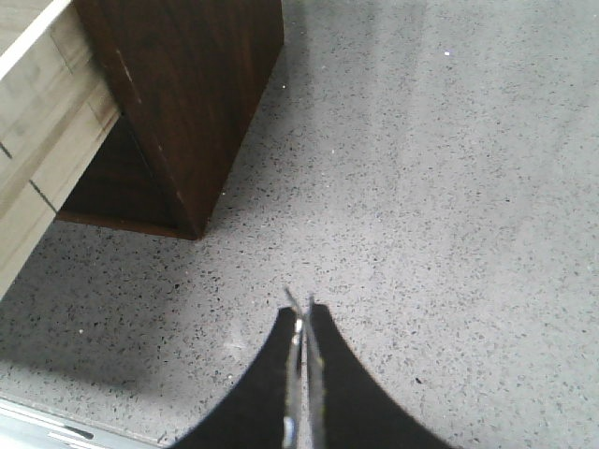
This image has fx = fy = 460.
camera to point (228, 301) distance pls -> 30.0 cm
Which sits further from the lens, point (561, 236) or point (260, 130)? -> point (260, 130)
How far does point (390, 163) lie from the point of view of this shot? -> 36.5 cm
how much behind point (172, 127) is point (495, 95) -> 14.3 cm
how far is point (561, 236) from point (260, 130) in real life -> 24.3 cm
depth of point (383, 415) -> 6.9 cm
